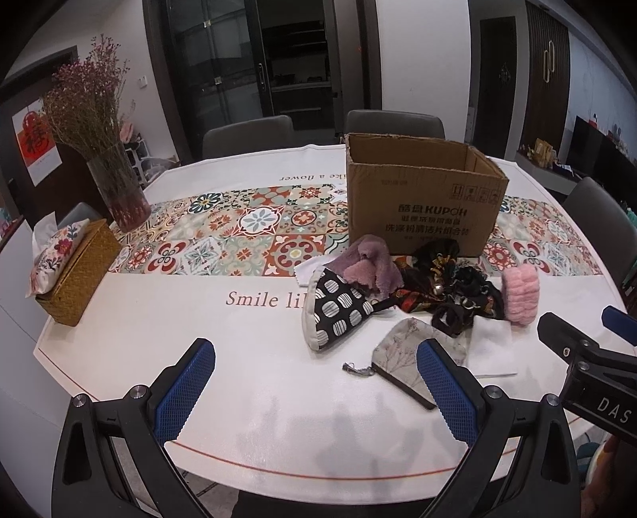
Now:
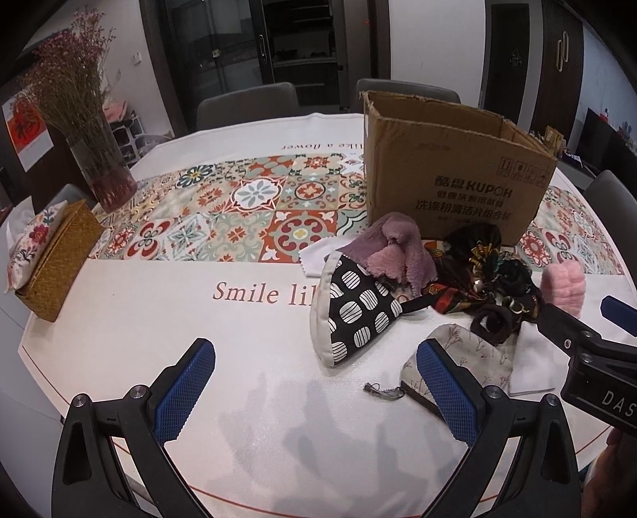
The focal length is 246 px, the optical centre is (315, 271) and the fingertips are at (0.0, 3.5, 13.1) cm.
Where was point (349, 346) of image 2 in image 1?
[330, 334]
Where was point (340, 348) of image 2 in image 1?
[323, 335]
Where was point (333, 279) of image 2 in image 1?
[318, 286]
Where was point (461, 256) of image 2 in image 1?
[425, 267]
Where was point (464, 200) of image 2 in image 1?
[425, 221]
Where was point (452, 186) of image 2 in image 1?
[413, 211]
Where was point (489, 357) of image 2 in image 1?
[442, 342]
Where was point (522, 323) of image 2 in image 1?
[475, 317]
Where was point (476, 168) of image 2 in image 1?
[432, 195]
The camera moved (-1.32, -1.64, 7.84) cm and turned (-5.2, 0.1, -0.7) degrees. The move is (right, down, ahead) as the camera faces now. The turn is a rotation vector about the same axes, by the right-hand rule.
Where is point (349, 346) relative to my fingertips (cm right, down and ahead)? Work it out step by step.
Match in image 1: (330, 334)
Lens distortion: small
Without the rotation = (330, 334) rotated by (5.2, -0.1, 0.7) degrees = (329, 311)
Parallax in y = 311 − 346 = -35 px
Pixels from centre = 311 − 271 = 40 px
Depth = (focal length × move down − pixels from centre × move ahead) / parallax = (246 × (-1.64) − 40 × 7.84) / (-35) = (-403.44 − 313.6) / (-35) = -717.04 / (-35) = 20.5 cm
Right of the camera ≈ 2.9 cm
Down from the camera ≈ 6.6 cm
From the fingertips = (right, down, depth) − fingertips = (2.9, 6.6, 20.5) − (0.0, 3.5, 13.1) = (2.9, 3.1, 7.4) cm
Between the fingers? no
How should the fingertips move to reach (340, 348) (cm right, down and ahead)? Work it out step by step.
Match in image 1: (323, 335)
Lens distortion: small
Without the rotation = (323, 335) rotated by (5.2, -0.1, 0.7) degrees = (322, 312)
Parallax in y = 312 − 348 = -36 px
Pixels from centre = 312 − 271 = 41 px
Depth = (focal length × move down − pixels from centre × move ahead) / parallax = (246 × (-1.64) − 41 × 7.84) / (-36) = (-403.44 − 321.44) / (-36) = -724.88 / (-36) = 20.1 cm
Right of the camera ≈ 2.1 cm
Down from the camera ≈ 6.6 cm
From the fingertips = (right, down, depth) − fingertips = (2.1, 6.6, 20.1) − (0.0, 3.5, 13.1) = (2.1, 3.1, 7.0) cm
Between the fingers? no
